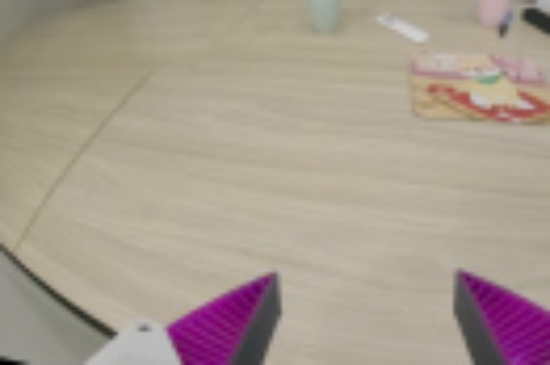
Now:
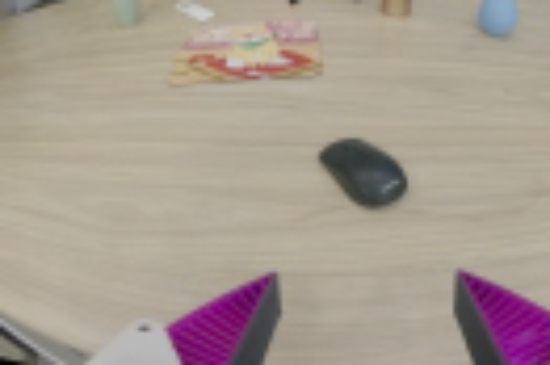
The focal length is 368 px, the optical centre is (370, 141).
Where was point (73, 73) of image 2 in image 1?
[275, 81]
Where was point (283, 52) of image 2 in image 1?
[521, 94]
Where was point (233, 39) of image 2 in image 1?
[463, 71]
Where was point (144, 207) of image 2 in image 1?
[444, 258]
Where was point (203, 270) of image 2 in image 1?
hidden
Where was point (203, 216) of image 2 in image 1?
[510, 268]
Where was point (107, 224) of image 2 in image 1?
[402, 277]
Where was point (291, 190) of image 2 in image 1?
out of view
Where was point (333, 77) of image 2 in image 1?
out of view
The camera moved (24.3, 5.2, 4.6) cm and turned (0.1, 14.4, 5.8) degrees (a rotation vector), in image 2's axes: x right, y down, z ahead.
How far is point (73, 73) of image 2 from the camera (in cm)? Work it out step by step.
Same point in image 1: (275, 81)
Lens distortion: too large to triangulate
Depth by eye ≈ 52.2 cm
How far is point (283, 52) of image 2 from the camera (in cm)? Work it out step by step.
Same point in image 1: (521, 94)
Lens distortion: too large to triangulate
Depth by eye ≈ 60.4 cm
